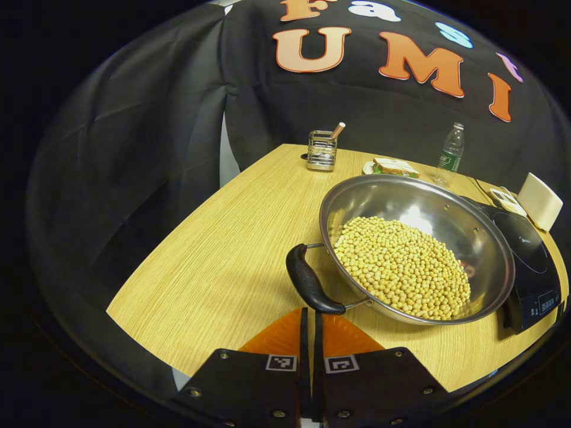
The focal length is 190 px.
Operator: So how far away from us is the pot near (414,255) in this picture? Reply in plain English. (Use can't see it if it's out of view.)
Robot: 207 mm from the camera.
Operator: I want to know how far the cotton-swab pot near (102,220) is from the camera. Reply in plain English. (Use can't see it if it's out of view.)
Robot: can't see it
